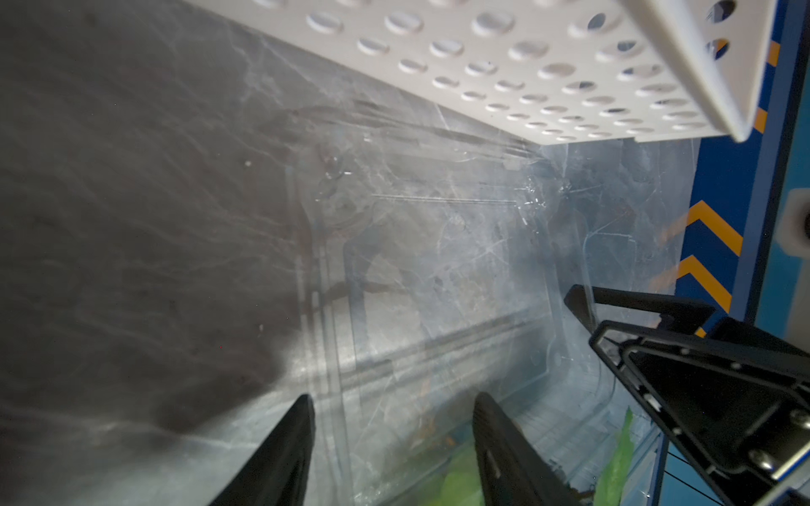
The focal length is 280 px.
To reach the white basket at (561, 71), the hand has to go right.
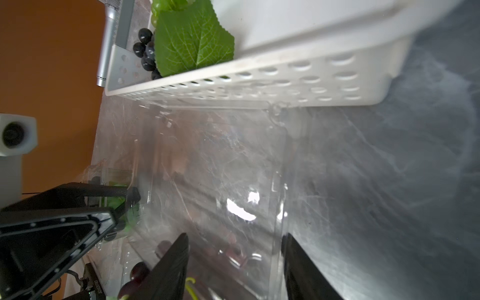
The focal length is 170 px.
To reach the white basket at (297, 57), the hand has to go right.
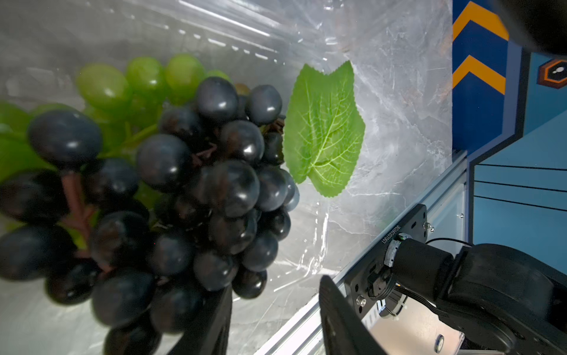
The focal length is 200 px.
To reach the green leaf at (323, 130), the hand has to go right.
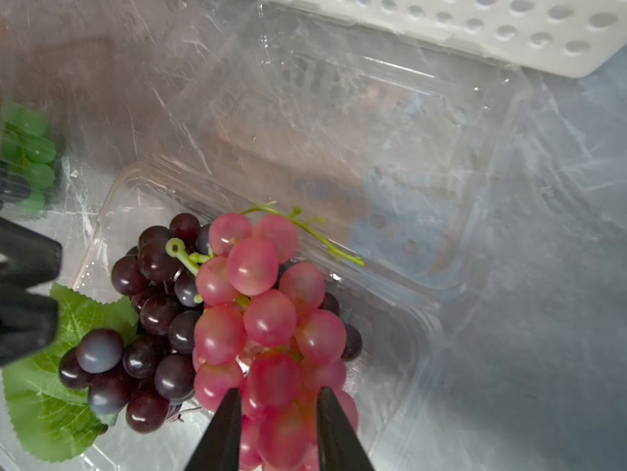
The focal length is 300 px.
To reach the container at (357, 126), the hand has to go right.
